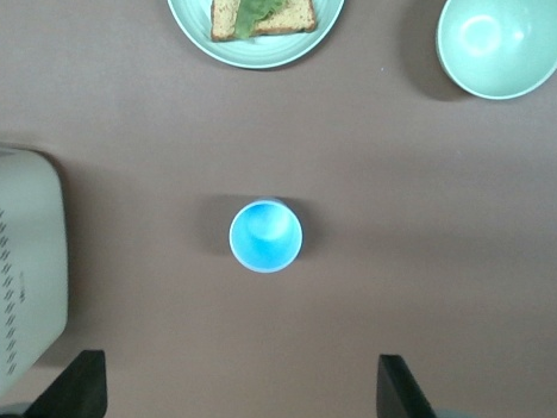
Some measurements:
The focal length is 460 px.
Question: Which way, and how far, should the hand shift sideways to be centered on the light-blue cup at (266, 230) (m)?
Answer: Roughly 0.003 metres to the right.

Question: how much further forward from the jaw tips to the light-blue cup at (266, 230)
[m]
Answer: That'd be 0.407 metres.

